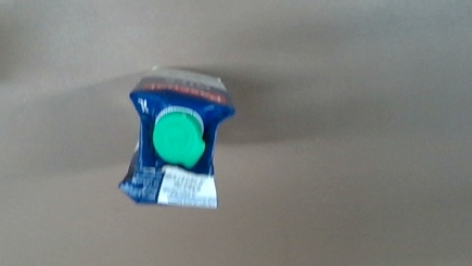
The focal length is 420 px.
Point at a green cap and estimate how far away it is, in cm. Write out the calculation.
Location: (177, 137)
Opposite edges: (178, 110), (178, 164)
Size in pixels = 164 - 110 = 54 px
Physical size ≈ 3.4 cm
Distance = focal length × physical size / size in pixels = 420 × 3.4 / 54 = 26.4 cm
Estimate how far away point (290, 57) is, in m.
0.45
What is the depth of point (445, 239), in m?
0.51
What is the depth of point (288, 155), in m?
0.48
